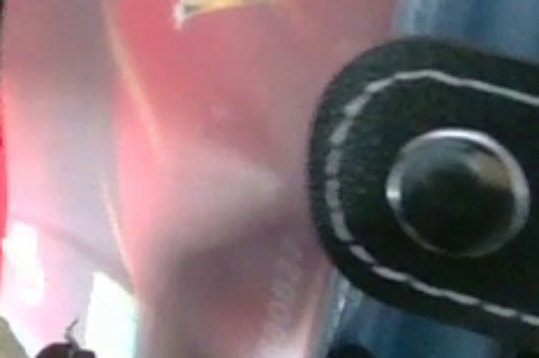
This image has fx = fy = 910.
Which half of the photo, right or left, would you crop off to keep the metal snap?
Left
Suppose the image were accidentally flipped top-to-bottom. On which side of centre would the metal snap then be, left or right?
Right
